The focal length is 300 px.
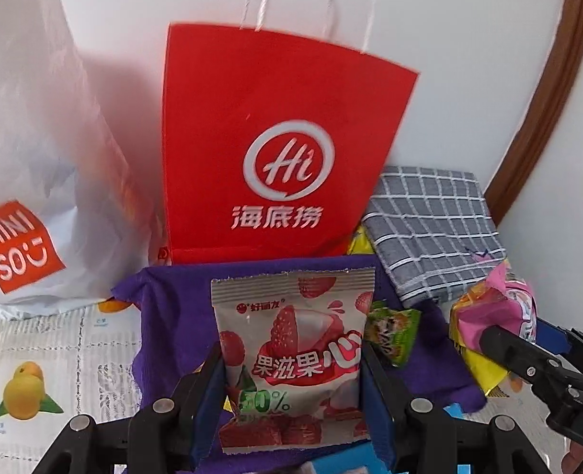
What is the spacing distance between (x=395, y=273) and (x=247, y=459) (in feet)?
0.88

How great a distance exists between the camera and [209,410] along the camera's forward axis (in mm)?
78

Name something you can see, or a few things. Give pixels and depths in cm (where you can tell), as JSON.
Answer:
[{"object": "bed", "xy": [33, 353]}, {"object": "strawberry snack packet", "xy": [292, 349], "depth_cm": 10.2}, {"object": "green triangular snack", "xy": [393, 332], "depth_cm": 28.3}, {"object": "red Haidilao paper bag", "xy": [282, 133], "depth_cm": 24.5}, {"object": "purple towel", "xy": [172, 320], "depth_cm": 27.3}, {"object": "white Miniso bag", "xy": [5, 143]}]

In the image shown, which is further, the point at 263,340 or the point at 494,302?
the point at 494,302

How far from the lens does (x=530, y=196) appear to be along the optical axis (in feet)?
1.73

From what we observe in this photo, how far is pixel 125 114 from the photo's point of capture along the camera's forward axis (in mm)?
281

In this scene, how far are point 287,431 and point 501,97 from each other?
2.129 feet

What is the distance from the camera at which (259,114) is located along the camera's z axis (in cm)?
22.7

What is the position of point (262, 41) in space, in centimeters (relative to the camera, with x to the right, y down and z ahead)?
(-2.1, -14.8, 18.6)

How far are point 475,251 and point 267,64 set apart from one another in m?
0.45

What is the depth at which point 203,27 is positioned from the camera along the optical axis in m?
0.16

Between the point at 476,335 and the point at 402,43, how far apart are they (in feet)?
1.24

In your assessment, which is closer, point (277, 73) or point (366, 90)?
point (277, 73)

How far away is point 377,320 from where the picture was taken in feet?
0.97

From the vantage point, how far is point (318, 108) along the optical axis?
23.8cm

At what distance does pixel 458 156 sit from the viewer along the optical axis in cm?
50.6

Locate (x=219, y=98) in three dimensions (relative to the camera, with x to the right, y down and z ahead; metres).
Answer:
(-0.055, -0.109, 0.206)

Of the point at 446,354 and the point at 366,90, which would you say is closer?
the point at 366,90
